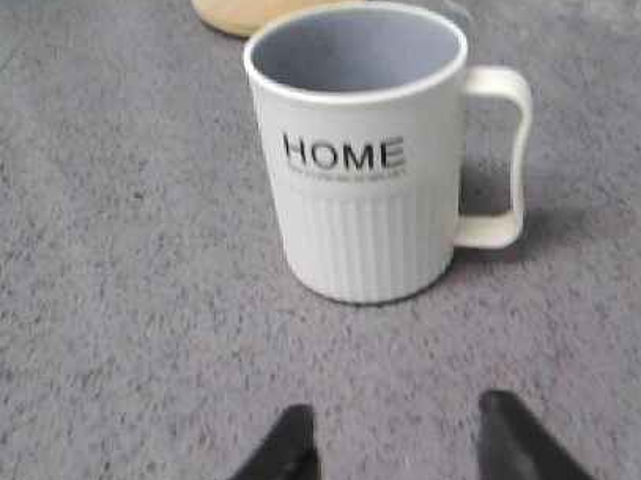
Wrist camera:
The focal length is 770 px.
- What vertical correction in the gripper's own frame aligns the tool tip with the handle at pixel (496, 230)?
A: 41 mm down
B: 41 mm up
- A: 41 mm down
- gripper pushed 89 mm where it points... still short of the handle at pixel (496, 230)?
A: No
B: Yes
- B: Yes
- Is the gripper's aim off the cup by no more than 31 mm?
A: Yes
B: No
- A: Yes
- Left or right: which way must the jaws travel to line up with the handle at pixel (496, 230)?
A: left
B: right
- B: right
